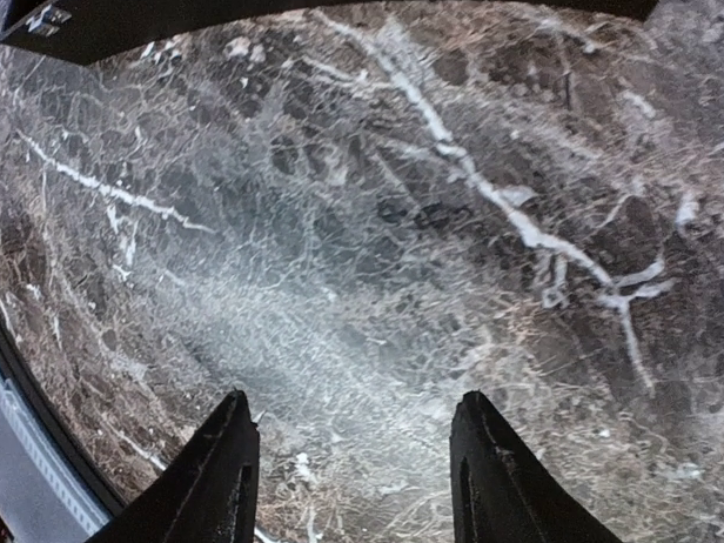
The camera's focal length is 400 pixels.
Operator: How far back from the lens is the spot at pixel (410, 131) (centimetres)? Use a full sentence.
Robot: From the viewpoint of this photo, the spot at pixel (410, 131) is 16.7 cm away.
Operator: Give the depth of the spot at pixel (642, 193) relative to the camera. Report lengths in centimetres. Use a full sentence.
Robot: The camera is separated from the spot at pixel (642, 193) by 14.2 cm.
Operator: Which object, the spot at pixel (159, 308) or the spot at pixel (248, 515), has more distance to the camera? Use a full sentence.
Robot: Of the pair the spot at pixel (159, 308) and the spot at pixel (248, 515), the one farther out is the spot at pixel (159, 308).
